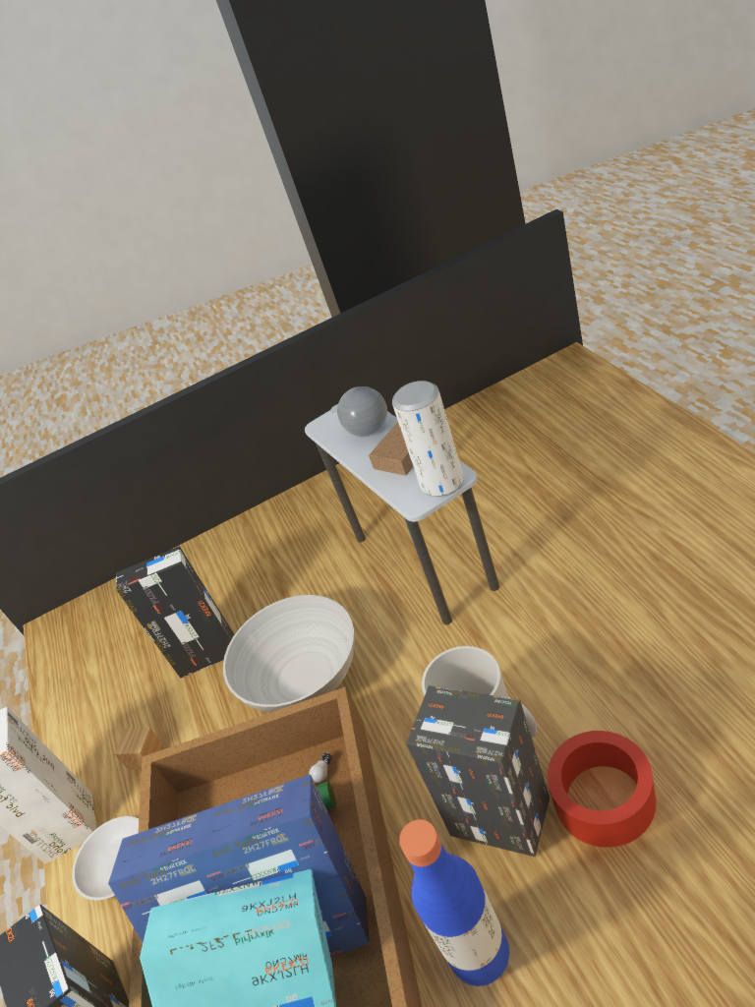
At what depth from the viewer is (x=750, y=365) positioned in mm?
2360

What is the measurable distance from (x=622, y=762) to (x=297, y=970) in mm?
386

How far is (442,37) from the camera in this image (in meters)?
1.534

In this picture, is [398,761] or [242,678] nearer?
[398,761]

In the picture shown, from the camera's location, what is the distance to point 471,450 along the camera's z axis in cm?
136.6

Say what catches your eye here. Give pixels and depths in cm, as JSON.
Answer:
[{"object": "bulb", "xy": [320, 768], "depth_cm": 96.5}]

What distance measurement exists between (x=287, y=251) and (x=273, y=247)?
65mm

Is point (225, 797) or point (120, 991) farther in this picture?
point (225, 797)

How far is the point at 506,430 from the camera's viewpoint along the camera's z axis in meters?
1.380

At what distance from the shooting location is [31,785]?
0.928m

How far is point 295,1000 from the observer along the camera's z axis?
713 mm

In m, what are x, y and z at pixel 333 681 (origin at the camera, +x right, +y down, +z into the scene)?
(-0.054, 0.218, 1.008)

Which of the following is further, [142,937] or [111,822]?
[111,822]

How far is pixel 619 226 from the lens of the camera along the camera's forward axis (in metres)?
3.219

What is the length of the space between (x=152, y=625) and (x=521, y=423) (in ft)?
2.238

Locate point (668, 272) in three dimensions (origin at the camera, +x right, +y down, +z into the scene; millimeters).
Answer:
(1017, -804, 2860)

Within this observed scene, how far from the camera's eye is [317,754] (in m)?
1.004

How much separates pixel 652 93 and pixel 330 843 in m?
3.721
